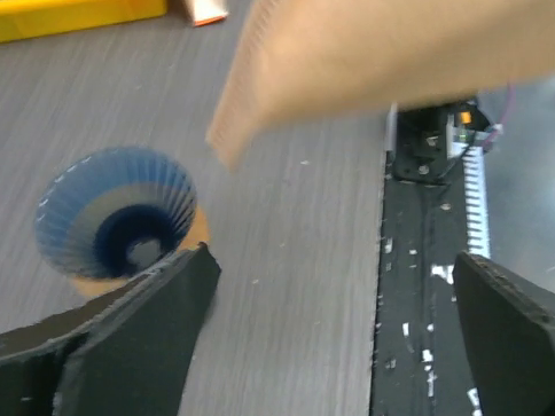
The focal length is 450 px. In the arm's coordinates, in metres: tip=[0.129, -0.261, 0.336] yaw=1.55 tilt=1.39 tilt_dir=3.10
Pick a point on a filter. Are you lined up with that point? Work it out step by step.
Filter: at (118, 210)
Going straight down, the gripper lands at: (295, 390)
Error right in the picture ≈ -0.140 m
Error up in the picture ≈ 0.103 m
Picture right, in the arm's axes = (cos(yaw), sin(yaw)) = (cos(1.55), sin(1.55)) = (0.021, 1.000)
Picture up, in the arm's axes = (-sin(yaw), cos(yaw)) = (-1.000, 0.021)
Move = error right · picture right + error up · picture up = -0.140 · (0.021, 1.000) + 0.103 · (-1.000, 0.021) = (-0.106, -0.138) m
Goal = tip + move = (0.129, -0.261) + (-0.106, -0.138) = (0.023, -0.399) m
Length of the move = √((-0.106)² + (-0.138)²) = 0.174 m
Lined up (within 0.02 m)? 0.174 ≥ 0.02, so no
